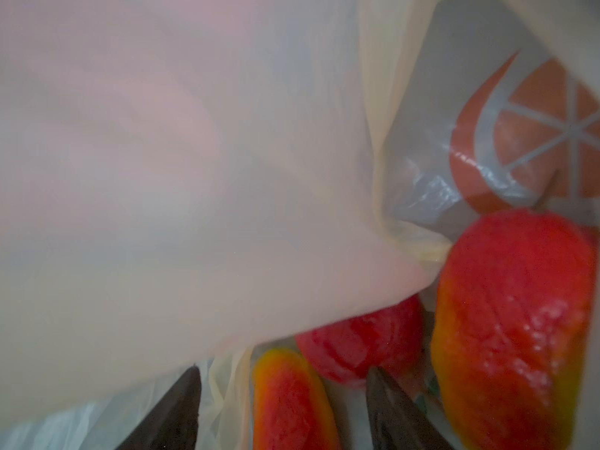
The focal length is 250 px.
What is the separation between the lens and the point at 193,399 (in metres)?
0.080

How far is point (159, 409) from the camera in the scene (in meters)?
0.067

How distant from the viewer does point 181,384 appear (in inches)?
3.00

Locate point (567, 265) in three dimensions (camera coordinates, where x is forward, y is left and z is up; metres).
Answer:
(0.076, -0.074, -0.011)

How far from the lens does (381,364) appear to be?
10.0 centimetres

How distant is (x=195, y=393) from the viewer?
82 mm

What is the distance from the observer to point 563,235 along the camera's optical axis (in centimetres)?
7.9

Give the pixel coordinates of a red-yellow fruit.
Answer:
(293, 405)

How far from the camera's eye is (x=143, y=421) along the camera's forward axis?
6.3 cm

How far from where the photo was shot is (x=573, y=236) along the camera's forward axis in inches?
3.10
